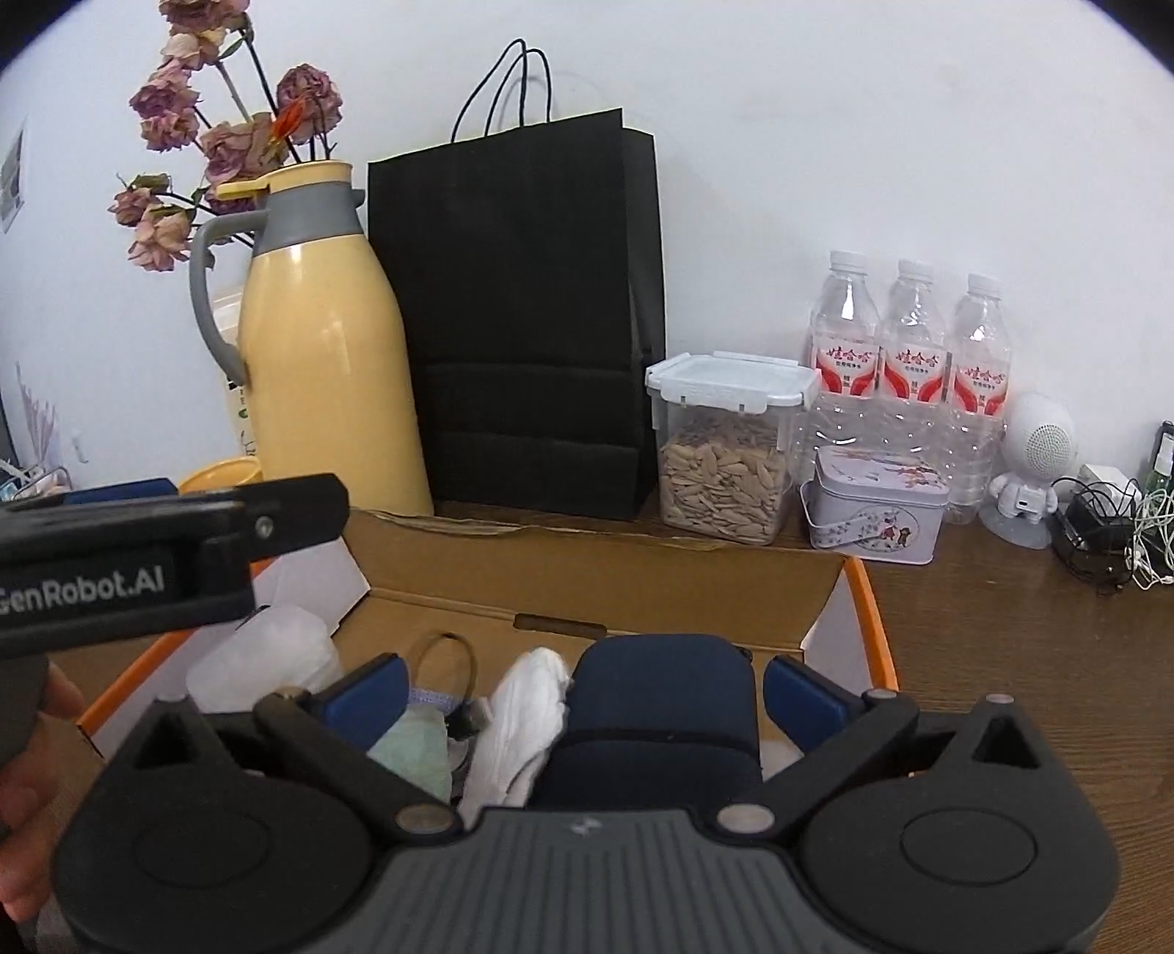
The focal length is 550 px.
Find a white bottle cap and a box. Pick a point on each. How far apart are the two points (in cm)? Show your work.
White bottle cap: at (853, 263), depth ≈ 37.3 cm
Box: at (723, 412), depth ≈ 36.8 cm
Difference across the image ≈ 18.5 cm
Depth difference = 37.3 - 36.8 = 0.5 cm
Straight-line distance = sqrt(difference across the image^2 + depth difference^2) = sqrt(18.5^2 + 0.5^2) = 18.5 cm
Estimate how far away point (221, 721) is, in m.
0.074
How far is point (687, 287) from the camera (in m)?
0.461
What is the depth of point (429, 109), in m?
0.432
